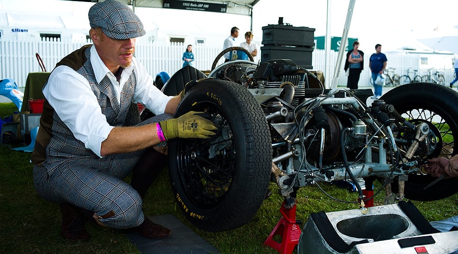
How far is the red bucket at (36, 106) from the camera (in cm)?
521.1
